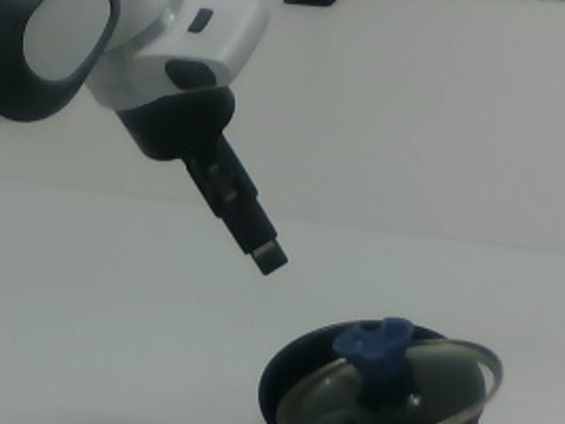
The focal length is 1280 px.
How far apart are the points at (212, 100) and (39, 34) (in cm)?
16.9
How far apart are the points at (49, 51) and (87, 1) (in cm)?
3.9
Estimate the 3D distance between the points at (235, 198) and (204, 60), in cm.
10.9
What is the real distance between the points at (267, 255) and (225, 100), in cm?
12.2
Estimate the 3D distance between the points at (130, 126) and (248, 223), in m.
0.103
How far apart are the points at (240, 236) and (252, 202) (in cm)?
2.9
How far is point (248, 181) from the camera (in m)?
0.888
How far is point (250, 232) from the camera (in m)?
0.886
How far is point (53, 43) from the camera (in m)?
0.721
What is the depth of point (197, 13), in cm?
79.8
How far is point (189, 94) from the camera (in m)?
0.831
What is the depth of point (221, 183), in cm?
85.6
